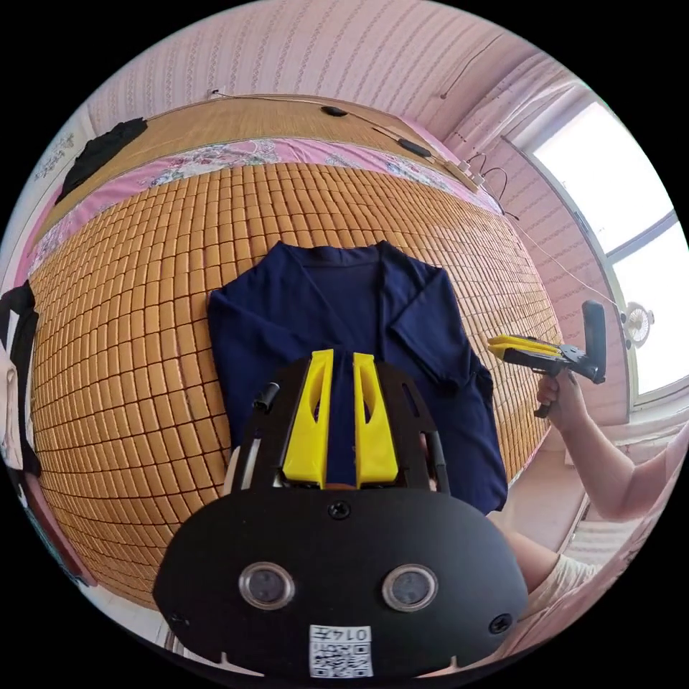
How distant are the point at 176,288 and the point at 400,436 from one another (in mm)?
355

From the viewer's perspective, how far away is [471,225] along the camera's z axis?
562mm

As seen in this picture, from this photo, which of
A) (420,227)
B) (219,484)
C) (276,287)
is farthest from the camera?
(420,227)

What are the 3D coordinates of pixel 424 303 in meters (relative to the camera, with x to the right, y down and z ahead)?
(0.150, -0.093, 0.371)

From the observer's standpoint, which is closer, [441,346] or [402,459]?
[402,459]

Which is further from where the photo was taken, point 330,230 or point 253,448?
point 330,230

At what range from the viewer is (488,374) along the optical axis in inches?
15.13

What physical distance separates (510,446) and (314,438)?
57.2 cm

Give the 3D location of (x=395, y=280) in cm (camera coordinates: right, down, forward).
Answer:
(9.0, -13.3, 36.2)

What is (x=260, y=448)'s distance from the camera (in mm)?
66

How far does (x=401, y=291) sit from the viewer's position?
0.36 m

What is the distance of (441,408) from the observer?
1.091ft

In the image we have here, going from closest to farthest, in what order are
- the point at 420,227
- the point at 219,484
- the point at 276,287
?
the point at 219,484 < the point at 276,287 < the point at 420,227

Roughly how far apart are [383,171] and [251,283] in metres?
0.56

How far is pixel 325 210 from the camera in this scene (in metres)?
0.36

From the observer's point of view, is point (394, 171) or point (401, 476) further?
point (394, 171)

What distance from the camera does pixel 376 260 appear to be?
1.174 ft

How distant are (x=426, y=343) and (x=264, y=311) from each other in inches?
11.06

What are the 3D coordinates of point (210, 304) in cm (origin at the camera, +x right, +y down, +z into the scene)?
(-19.4, -6.6, 24.5)

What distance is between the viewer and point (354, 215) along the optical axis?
38.0 centimetres

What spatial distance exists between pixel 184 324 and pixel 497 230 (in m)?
1.12

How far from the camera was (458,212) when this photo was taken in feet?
1.81

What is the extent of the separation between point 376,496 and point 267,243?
1.209 ft
